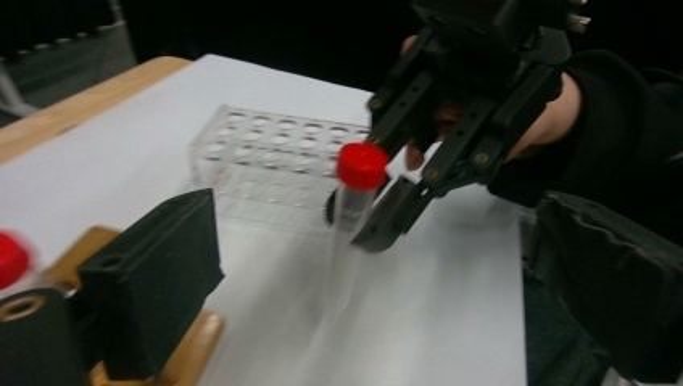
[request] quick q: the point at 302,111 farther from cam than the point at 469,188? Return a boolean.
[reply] True
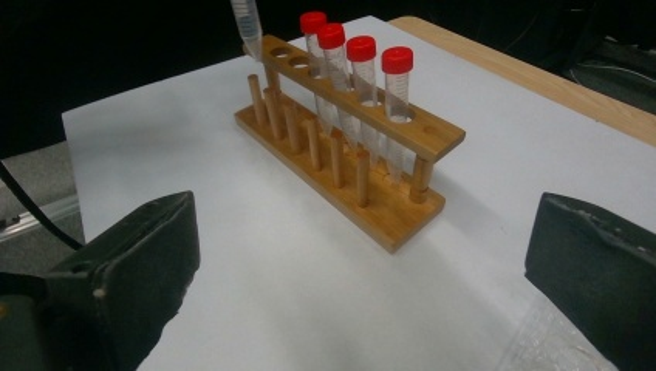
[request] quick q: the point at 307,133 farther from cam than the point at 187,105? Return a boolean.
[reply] False
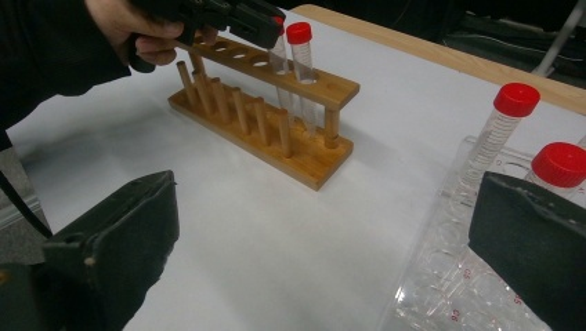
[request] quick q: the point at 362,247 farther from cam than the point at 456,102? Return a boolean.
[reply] False
